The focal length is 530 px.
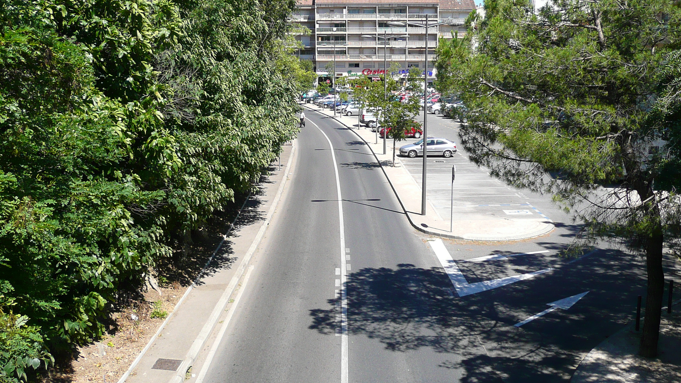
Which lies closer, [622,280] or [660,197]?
[660,197]

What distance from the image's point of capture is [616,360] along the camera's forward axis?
10912mm

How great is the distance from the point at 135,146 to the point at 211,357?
15.4 feet

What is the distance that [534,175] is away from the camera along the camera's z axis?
37.9ft

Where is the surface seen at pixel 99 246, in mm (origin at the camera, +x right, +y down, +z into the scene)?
(-4167, 940, 9187)

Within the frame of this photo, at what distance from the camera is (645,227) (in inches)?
368

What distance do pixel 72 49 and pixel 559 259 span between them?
1608 cm

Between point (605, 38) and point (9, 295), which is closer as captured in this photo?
point (9, 295)

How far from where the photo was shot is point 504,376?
34.7 feet

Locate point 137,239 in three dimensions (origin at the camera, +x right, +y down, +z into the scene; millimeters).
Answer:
(-3553, 829, 9264)

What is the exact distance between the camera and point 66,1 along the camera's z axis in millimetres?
8749

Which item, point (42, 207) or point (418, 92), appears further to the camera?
point (418, 92)

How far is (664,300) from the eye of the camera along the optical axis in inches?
576

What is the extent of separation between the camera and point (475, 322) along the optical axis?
13093 mm

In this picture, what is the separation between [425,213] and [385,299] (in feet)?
30.3

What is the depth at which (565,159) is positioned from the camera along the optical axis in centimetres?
1003

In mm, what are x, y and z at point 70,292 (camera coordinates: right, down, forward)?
(-4256, 1579, 8384)

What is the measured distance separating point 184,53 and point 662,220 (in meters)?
10.7

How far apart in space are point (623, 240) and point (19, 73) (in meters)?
11.7

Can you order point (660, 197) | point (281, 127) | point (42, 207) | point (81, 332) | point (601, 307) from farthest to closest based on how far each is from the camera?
point (281, 127), point (601, 307), point (660, 197), point (81, 332), point (42, 207)

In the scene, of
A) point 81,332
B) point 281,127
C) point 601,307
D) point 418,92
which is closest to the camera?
point 81,332

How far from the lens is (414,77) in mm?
34312

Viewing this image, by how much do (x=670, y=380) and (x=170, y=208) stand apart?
1057cm
